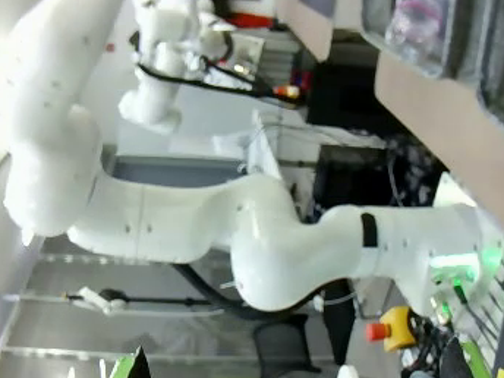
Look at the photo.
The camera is 32.6 cm above the table.
